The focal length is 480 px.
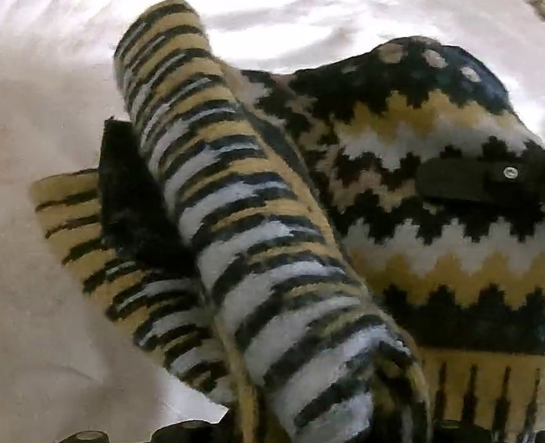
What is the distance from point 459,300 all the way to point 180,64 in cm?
12.2

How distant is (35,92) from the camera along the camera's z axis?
26.0 cm

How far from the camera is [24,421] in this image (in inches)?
6.41

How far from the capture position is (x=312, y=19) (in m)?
0.48

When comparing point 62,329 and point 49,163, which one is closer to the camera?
point 62,329

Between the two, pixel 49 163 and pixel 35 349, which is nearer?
pixel 35 349

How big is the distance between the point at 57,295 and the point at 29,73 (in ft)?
0.52

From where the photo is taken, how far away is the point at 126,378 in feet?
0.61

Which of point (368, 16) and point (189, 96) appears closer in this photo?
point (189, 96)

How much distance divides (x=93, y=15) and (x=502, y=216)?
322 millimetres

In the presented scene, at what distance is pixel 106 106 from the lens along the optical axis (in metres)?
0.28

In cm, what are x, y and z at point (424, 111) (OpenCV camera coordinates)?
(6.3, -4.8, 19.3)

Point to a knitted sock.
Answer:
(432,222)

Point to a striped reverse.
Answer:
[239,248]

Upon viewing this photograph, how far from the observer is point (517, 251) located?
0.16 metres

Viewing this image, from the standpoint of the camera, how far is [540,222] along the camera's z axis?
15.7cm

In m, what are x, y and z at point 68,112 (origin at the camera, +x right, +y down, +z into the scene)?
(-0.122, -0.068, 0.263)

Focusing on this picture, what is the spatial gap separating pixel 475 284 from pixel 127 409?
0.479 ft

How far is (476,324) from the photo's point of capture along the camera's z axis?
0.16 metres
